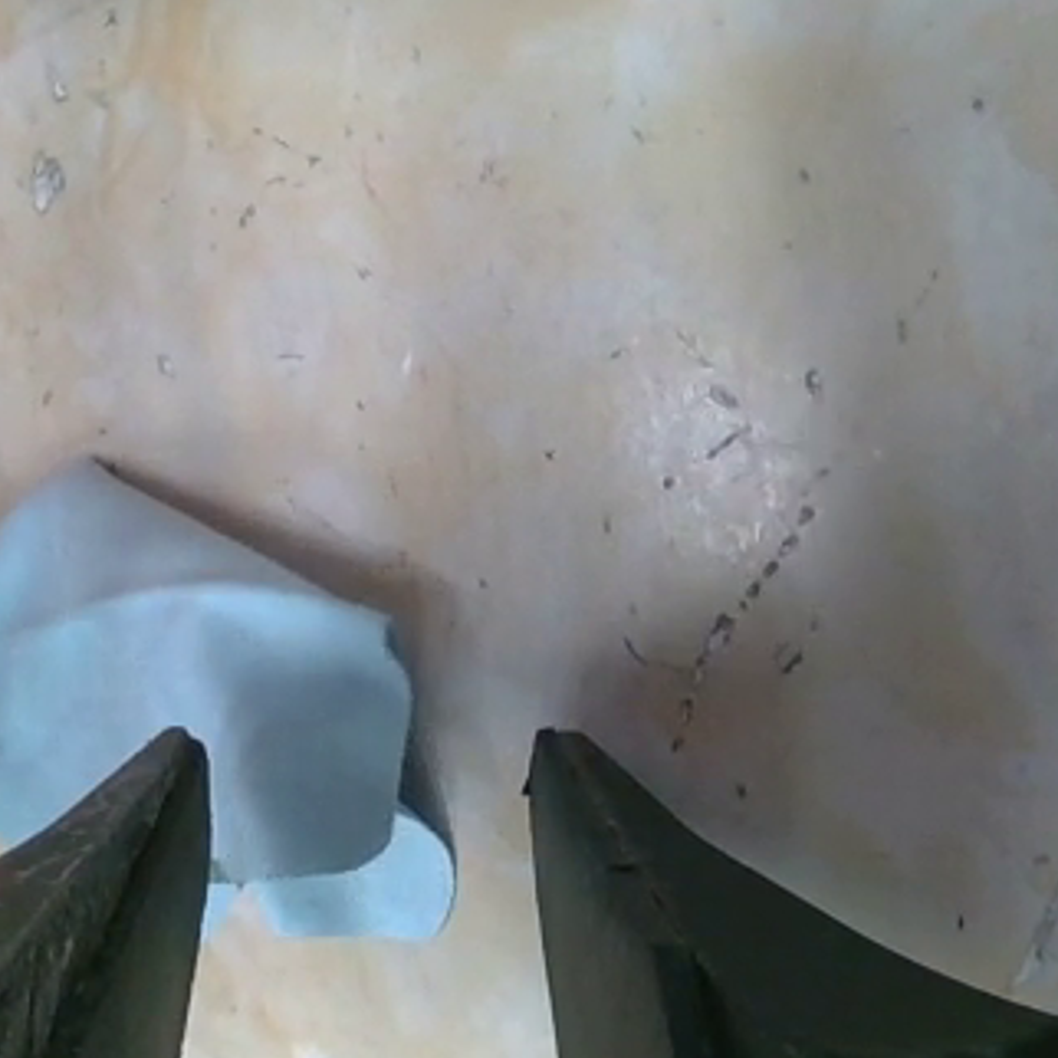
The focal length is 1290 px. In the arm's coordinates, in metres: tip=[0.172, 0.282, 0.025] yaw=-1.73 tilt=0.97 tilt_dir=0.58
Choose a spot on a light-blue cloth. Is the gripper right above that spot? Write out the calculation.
Light-blue cloth: pixel (106, 619)
Going straight down, the gripper lands at: (474, 720)
Error right in the image: about -0.062 m
Error up in the image: about 0.003 m
Image right, in the arm's axes = (cos(yaw), sin(yaw)) = (cos(-1.73), sin(-1.73)) = (-0.159, -0.987)
Image up, in the arm's axes = (-sin(yaw), cos(yaw)) = (0.987, -0.159)
Move = error right * image right + error up * image up = -0.062 * (-0.159, -0.987) + 0.003 * (0.987, -0.159) = (0.013, 0.061) m
New position = tip + move = (0.172, 0.282) + (0.013, 0.061) = (0.185, 0.343) m
Distance to move = sqrt(0.013^2 + 0.061^2) = 0.062 m
Lined up (within 0.02 m)? 0.062 >= 0.02, so no
